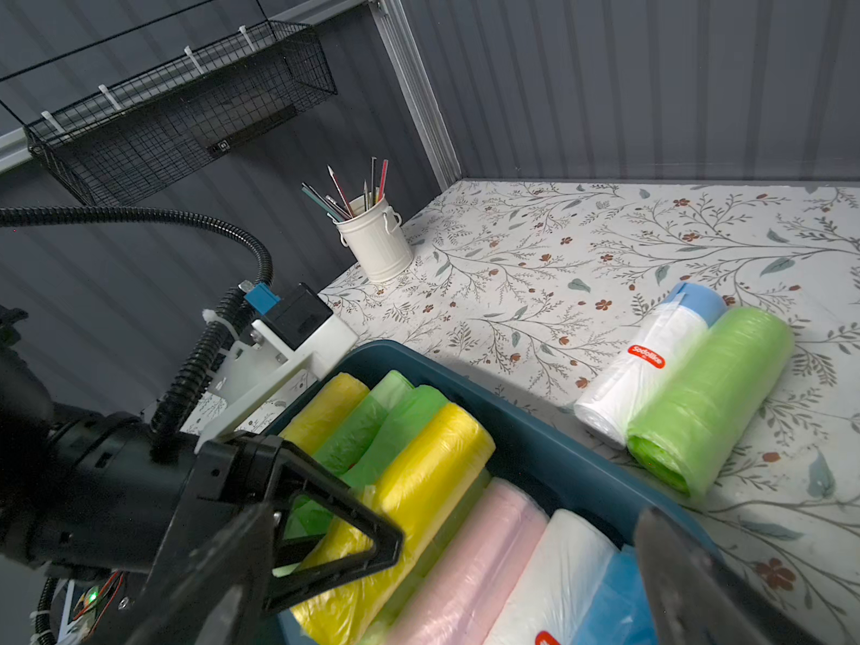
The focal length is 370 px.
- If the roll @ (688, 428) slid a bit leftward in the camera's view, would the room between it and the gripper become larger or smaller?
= smaller
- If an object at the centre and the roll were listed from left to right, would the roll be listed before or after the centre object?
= after
